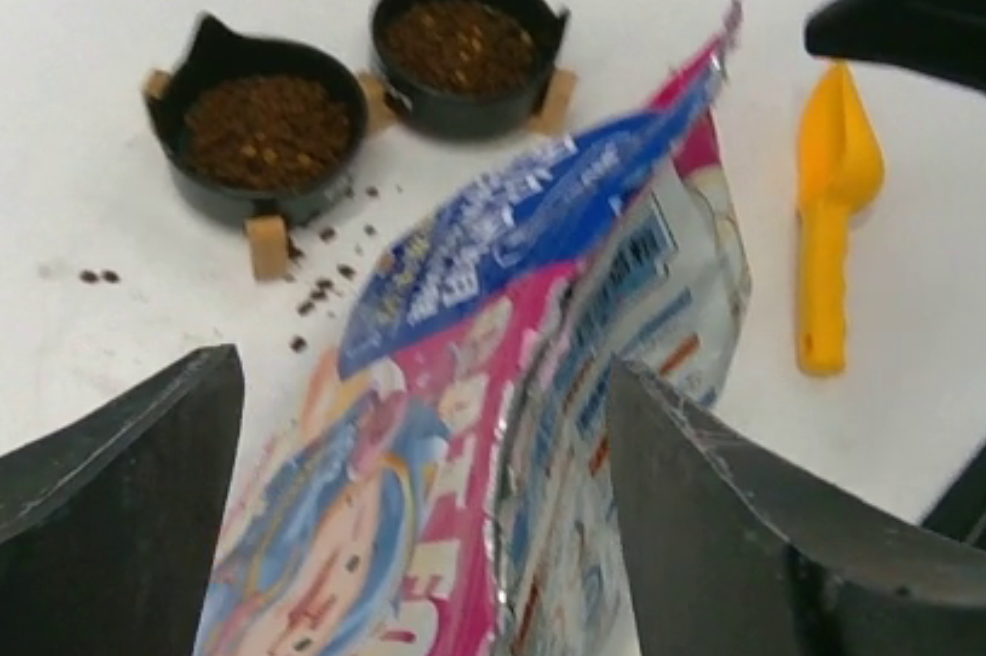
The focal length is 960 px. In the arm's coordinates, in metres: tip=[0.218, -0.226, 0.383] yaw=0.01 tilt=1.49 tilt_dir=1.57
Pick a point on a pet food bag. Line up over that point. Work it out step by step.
Pet food bag: at (415, 591)
Spot straight below the gripper: (378, 579)
Gap right in the picture ≈ 0.008 m
Gap up in the picture ≈ -0.006 m
Picture right, in the arm's axes = (cos(yaw), sin(yaw)) = (cos(0.01), sin(0.01)) = (1.000, 0.010)
Picture up, in the arm's axes = (-sin(yaw), cos(yaw)) = (-0.010, 1.000)
Move = gap right × picture right + gap up × picture up = 0.008 × (1.000, 0.010) + (-0.006) × (-0.010, 1.000) = (0.008, -0.006) m
New position = tip + move = (0.218, -0.226) + (0.008, -0.006) = (0.226, -0.232) m
Length of the move = √(0.008² + (-0.006)²) = 0.010 m
Lined up to begin with (within 0.02 m)? 0.010 < 0.02, so yes
